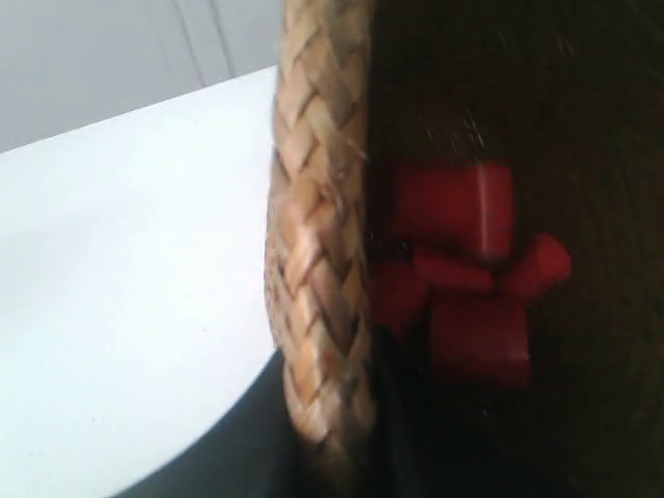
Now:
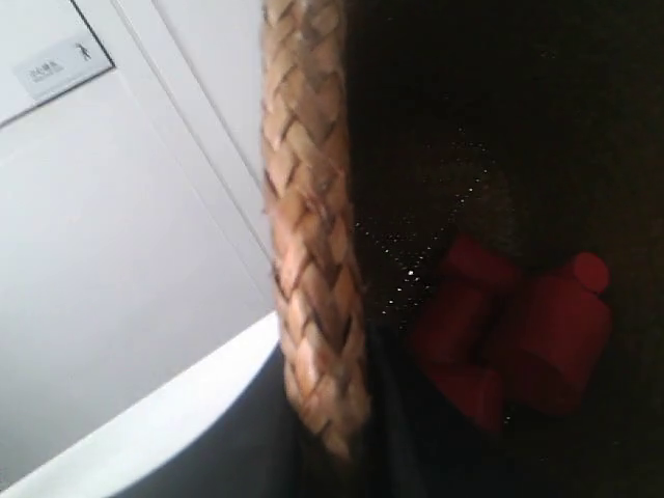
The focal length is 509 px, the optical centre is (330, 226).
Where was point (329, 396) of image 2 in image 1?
moved
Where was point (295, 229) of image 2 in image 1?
moved
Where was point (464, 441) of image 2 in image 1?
on the gripper
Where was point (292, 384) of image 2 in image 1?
moved
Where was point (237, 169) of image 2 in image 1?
out of view
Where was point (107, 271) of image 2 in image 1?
out of view
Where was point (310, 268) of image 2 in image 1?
moved
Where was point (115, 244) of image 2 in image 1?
out of view
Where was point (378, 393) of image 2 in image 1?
on the gripper
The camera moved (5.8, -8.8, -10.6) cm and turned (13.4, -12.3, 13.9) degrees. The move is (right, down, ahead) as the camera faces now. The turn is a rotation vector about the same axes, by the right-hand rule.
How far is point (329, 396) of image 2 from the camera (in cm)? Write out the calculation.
In image 1: it moved, so can't triangulate
Depth ≈ 7.7 cm
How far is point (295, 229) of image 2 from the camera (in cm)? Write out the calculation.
In image 1: it moved, so can't triangulate
Depth ≈ 7.3 cm
